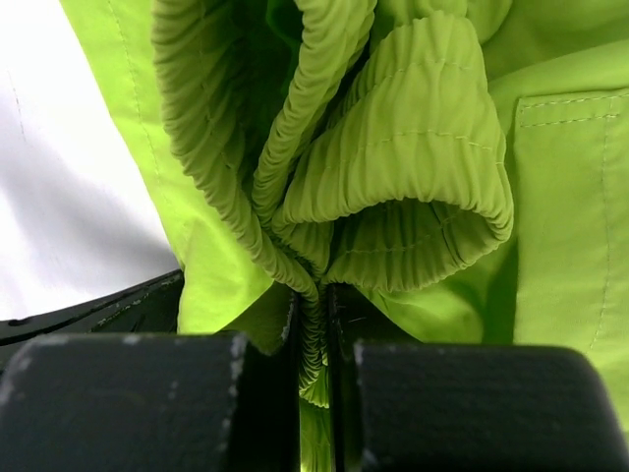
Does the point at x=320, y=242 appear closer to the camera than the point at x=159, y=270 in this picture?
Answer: Yes
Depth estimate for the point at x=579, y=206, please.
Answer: I'd say 5.2 inches.
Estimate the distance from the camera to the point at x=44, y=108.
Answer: Its depth is about 6.5 inches.
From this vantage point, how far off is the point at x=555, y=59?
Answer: Looks like 4.6 inches.
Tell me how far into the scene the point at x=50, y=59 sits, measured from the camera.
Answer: About 6.0 inches from the camera.
